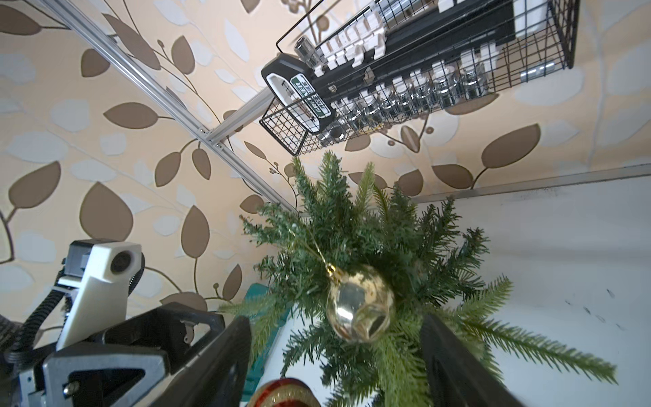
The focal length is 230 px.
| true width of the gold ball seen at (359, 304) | 5.1 cm. |
